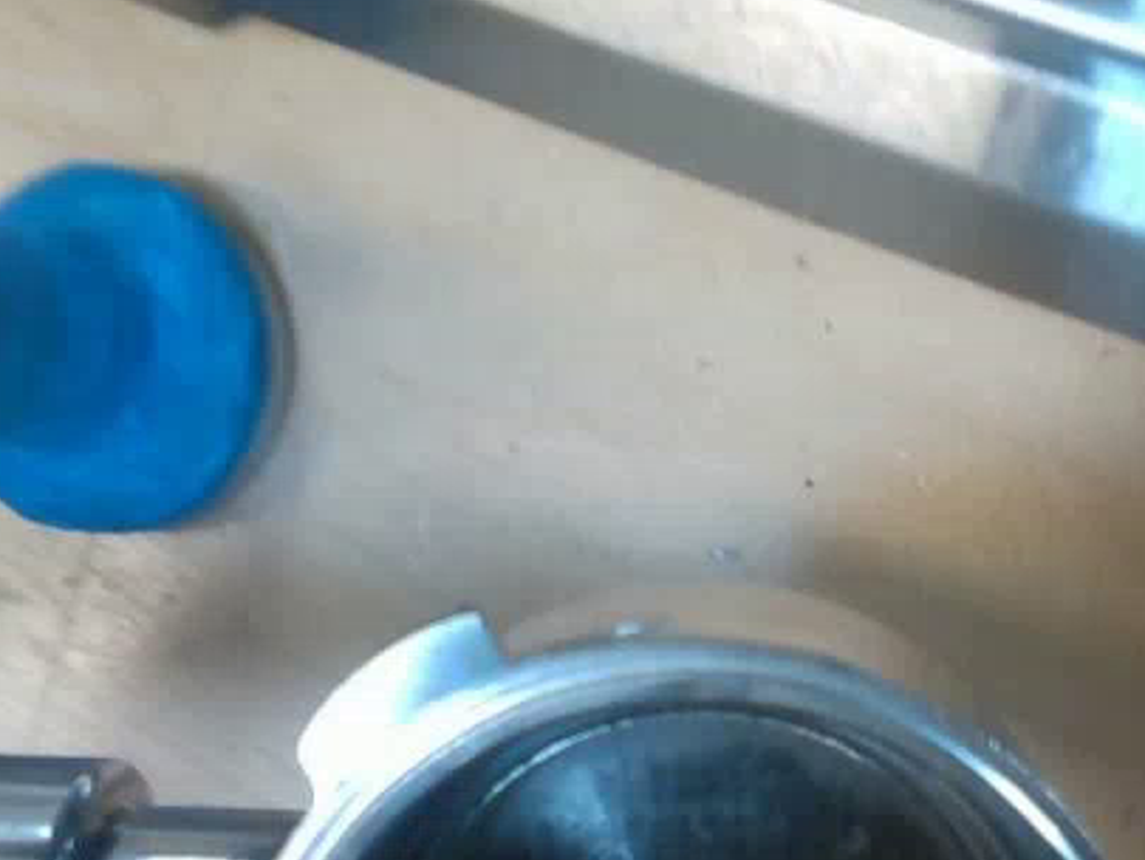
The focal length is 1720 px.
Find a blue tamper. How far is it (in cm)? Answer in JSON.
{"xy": [86, 332], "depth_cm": 21.7}
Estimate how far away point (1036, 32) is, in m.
0.162
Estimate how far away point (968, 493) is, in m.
0.223
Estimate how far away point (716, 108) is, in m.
0.177
